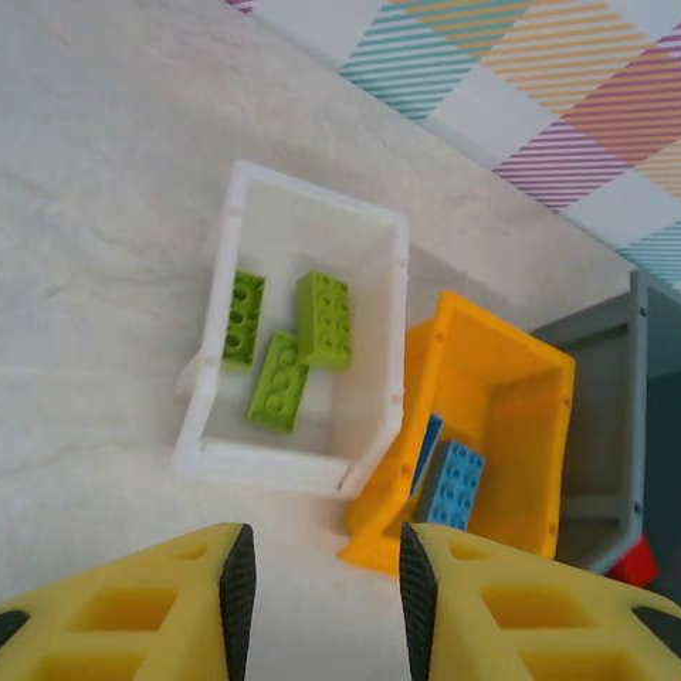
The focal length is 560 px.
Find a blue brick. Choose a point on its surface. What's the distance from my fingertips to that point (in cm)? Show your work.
Where the fingertips would meet: at (328, 553), depth ~ 9.3 cm
Blue brick: at (456, 467), depth ~ 39.5 cm
Ahead = object depth - fingertip depth = 39.5 - 9.3 = 30.2 cm
Right of the fingertips ~ 9.3 cm
Down from the fingertips ~ 5.4 cm
Straight-line distance = sqrt(ahead**2 + right**2 + down**2) = sqrt(30.2**2 + 9.3**2 + 5.4**2) = 32.1 cm
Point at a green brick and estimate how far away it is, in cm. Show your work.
Pixel: (273, 407)
Edge pixels: (269, 427), (293, 335)
Apparent size = sqrt((293 - 269)**2 + (427 - 335)**2) = 95 px
Real size ~ 6.4 cm
Depth = focal length * real size / apparent size = 560 * 6.4 / 95 = 37.7 cm
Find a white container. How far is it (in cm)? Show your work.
Pixel: (285, 227)
Edge pixels: (273, 486), (330, 191)
Apparent size = sqrt((330 - 273)**2 + (486 - 191)**2) = 300 px
Real size ~ 18.3 cm
Depth = focal length * real size / apparent size = 560 * 18.3 / 300 = 34.2 cm
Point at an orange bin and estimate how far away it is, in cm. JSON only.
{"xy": [497, 383], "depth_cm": 44.7}
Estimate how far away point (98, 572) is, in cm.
7.1
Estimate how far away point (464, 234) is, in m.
0.494
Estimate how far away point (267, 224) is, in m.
0.368
